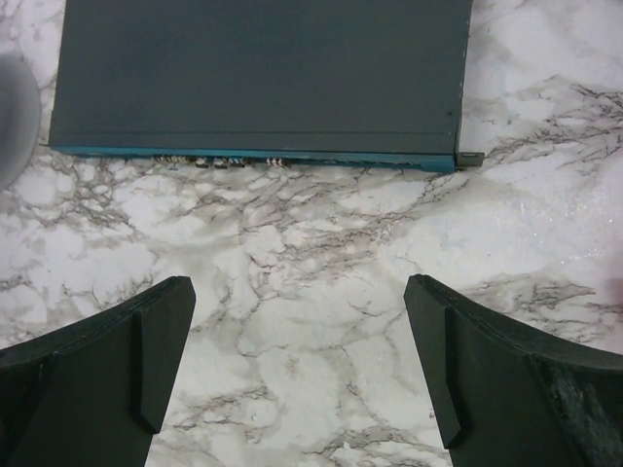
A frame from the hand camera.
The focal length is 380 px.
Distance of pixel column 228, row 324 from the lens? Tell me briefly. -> The camera sees pixel column 228, row 324 at a depth of 38.7 cm.
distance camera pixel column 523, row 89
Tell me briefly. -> Pixel column 523, row 89 is at a depth of 29.9 cm.
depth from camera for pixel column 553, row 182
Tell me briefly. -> The estimated depth of pixel column 553, row 182 from the camera is 28.8 cm.
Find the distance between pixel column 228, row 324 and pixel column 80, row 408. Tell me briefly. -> The Euclidean distance from pixel column 228, row 324 to pixel column 80, row 408 measures 31.6 cm.
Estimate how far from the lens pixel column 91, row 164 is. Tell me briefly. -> From the viewpoint of this photo, pixel column 91, row 164 is 47.0 cm away.
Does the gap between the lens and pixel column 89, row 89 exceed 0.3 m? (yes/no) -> Yes
